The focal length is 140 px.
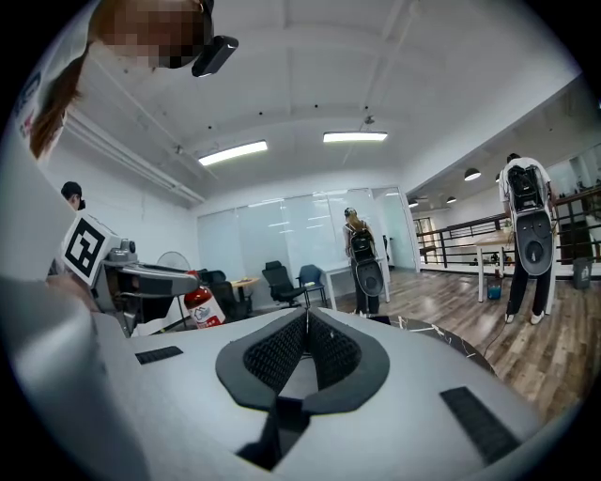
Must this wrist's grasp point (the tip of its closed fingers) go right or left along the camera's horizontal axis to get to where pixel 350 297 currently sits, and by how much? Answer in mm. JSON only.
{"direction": "right", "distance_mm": 873}

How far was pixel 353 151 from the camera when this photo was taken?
3.34m

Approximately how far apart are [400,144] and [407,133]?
363mm

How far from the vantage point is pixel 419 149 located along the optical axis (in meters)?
2.43

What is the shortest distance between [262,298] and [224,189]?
2748 mm

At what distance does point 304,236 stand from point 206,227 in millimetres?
2413

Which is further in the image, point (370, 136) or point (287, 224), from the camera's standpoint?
point (287, 224)

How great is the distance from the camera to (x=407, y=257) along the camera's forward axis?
11.153 feet

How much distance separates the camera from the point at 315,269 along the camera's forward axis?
2.89 meters

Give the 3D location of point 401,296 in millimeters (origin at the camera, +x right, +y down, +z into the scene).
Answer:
(1606, 985, 2095)

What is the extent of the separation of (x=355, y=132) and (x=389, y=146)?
6.530 ft

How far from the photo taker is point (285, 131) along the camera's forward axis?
2.53 metres

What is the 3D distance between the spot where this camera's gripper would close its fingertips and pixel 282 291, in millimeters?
2464

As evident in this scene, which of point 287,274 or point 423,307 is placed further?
point 287,274

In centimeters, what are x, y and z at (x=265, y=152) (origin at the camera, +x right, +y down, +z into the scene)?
(-103.7, -209.1, 302.2)

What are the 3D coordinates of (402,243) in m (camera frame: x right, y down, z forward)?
(2.604, 0.121, 3.511)

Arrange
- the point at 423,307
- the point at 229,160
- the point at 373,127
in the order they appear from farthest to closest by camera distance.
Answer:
1. the point at 229,160
2. the point at 373,127
3. the point at 423,307

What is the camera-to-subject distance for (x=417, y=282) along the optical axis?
245.9cm

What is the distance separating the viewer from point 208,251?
9.613 ft

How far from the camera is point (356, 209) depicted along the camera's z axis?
3194 millimetres

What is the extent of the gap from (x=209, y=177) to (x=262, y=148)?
2.14 meters

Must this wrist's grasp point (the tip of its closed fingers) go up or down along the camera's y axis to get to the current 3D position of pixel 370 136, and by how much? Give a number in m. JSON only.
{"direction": "up", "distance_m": 1.876}

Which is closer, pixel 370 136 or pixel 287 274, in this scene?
pixel 370 136

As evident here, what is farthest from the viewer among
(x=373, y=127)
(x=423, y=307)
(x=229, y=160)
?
(x=229, y=160)

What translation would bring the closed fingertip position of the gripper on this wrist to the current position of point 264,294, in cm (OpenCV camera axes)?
(-93.7, 113.1, 274.7)

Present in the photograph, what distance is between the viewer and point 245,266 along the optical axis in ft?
9.58

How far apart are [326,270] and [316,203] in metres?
1.64
